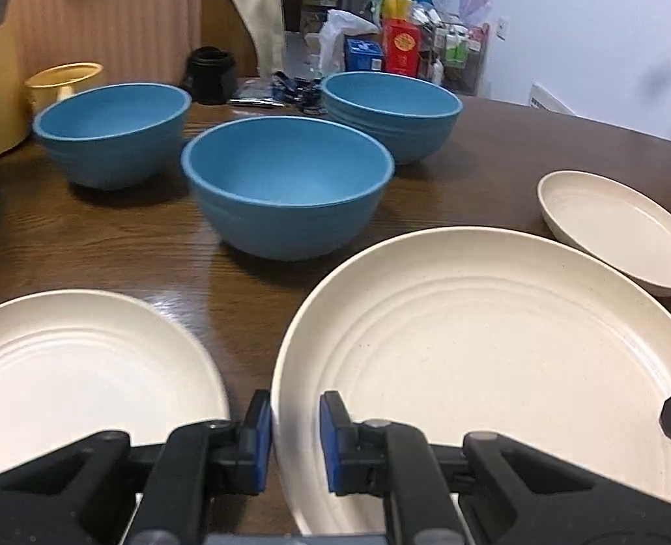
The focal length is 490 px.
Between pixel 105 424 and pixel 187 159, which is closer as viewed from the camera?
pixel 105 424

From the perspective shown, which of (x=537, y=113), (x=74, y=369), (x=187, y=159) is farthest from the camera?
(x=537, y=113)

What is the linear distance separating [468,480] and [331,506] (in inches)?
2.70

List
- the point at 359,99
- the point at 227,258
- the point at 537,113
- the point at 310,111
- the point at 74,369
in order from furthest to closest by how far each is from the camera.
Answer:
the point at 537,113 → the point at 310,111 → the point at 359,99 → the point at 227,258 → the point at 74,369

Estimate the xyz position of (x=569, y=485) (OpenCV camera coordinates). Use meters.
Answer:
(0.044, 0.039, 0.076)

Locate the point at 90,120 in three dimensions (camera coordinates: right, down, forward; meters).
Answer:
(-0.257, -0.165, 0.454)

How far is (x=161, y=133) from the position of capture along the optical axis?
39.0cm

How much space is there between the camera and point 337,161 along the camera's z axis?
1.335 ft

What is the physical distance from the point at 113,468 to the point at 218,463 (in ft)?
0.076

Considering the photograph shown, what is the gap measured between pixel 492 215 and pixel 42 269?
40.9 cm

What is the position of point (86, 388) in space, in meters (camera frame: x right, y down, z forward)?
(-0.141, 0.066, 0.245)

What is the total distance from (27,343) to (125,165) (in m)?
0.191

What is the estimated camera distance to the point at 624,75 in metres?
1.106

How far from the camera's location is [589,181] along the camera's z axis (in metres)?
0.505

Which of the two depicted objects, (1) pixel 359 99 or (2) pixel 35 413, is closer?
(2) pixel 35 413

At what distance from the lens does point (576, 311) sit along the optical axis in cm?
22.4

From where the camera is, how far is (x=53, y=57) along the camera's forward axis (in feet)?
1.770

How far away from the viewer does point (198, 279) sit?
34.5cm

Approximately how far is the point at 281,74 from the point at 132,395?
0.557 metres

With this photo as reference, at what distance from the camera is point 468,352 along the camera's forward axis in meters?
0.206

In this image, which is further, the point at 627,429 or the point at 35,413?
the point at 35,413

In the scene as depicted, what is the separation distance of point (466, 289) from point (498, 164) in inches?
15.28

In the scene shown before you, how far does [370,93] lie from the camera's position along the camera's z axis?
1.825 ft
